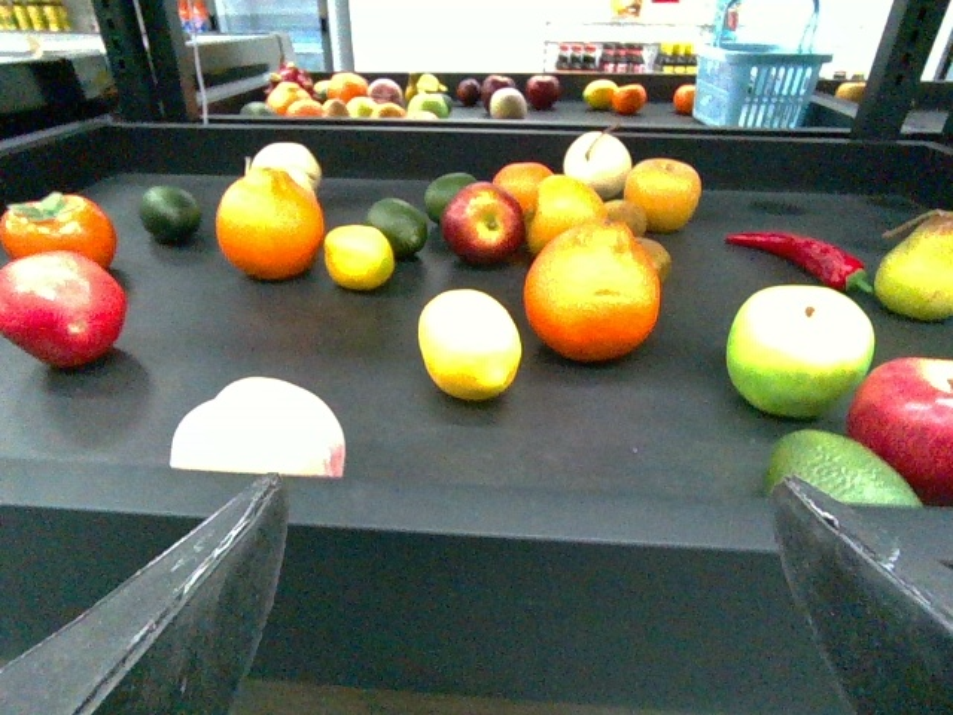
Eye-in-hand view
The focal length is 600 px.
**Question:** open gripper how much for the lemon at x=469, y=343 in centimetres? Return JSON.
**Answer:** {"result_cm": 6.6}

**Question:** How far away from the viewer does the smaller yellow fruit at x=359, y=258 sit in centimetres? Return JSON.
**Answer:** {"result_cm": 52.5}

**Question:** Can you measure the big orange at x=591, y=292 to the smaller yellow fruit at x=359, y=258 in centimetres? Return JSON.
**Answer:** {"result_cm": 22.5}

